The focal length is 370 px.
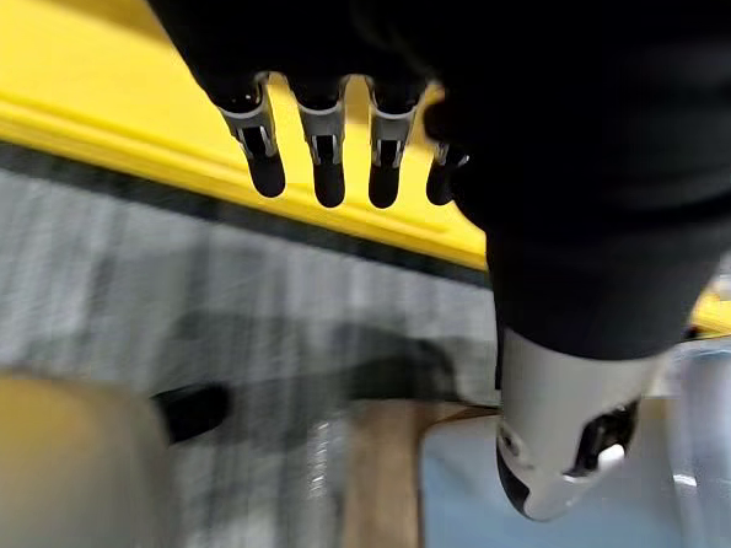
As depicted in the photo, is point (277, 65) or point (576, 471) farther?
point (576, 471)

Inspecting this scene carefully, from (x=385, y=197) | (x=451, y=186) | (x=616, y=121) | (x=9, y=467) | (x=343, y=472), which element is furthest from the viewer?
(x=343, y=472)

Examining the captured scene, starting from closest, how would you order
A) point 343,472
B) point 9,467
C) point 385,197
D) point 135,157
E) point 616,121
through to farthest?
1. point 616,121
2. point 9,467
3. point 385,197
4. point 135,157
5. point 343,472

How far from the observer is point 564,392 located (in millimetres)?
105

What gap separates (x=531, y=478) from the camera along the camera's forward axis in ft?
0.476

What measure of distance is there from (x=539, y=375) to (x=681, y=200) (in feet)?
0.214

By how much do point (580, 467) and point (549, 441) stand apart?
2.0 cm

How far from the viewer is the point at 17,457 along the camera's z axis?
0.393 feet

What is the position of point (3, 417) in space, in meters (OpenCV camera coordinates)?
(-0.126, 0.050, 0.130)

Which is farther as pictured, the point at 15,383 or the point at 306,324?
the point at 306,324

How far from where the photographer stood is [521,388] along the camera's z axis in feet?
0.378

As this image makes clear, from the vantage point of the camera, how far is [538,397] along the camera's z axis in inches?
4.42

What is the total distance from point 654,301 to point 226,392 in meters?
0.492

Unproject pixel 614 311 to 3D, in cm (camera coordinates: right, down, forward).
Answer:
(5.5, 0.8, 8.0)

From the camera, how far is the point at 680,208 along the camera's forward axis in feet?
0.182

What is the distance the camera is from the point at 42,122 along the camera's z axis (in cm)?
31.4

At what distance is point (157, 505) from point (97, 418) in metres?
0.045

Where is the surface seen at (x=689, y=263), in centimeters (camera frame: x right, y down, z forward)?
(5.4, -0.2, 6.0)

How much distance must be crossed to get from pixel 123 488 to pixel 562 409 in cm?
16.0

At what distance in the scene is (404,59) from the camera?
0.207 feet

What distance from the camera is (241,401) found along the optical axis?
0.482 meters

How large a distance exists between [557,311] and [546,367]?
24 millimetres

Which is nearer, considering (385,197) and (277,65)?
(277,65)
